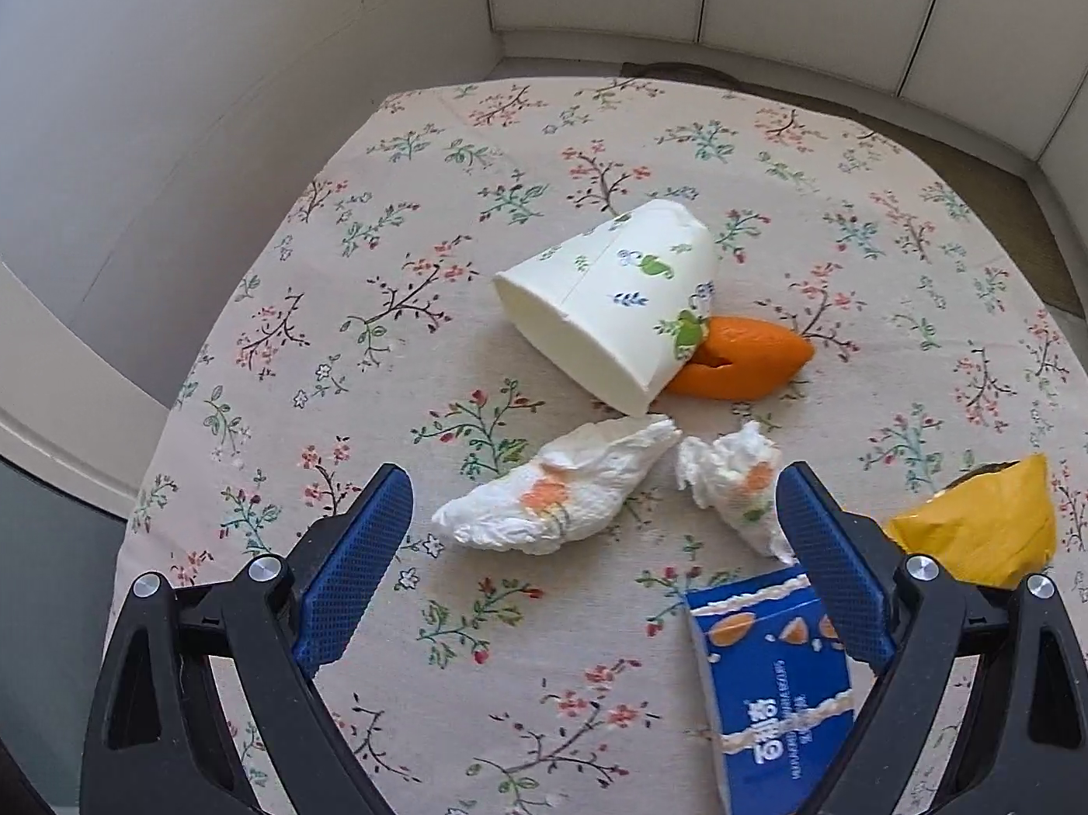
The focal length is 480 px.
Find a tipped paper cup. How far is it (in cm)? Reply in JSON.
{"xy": [610, 304], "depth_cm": 17.4}
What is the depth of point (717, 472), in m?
0.17
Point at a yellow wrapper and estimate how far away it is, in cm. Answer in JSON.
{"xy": [986, 525], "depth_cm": 15.0}
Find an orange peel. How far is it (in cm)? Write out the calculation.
Position in the image: (742, 358)
Opposite edges: (735, 402), (746, 317)
Apparent size = sqrt((746 - 735)**2 + (402 - 317)**2) = 86 px
Real size ~ 3.7 cm
Depth = focal length * real size / apparent size = 480 * 3.7 / 86 = 20.7 cm
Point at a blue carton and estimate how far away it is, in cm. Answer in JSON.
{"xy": [776, 681], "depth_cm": 13.1}
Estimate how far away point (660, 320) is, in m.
0.18
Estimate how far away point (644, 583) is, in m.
0.17
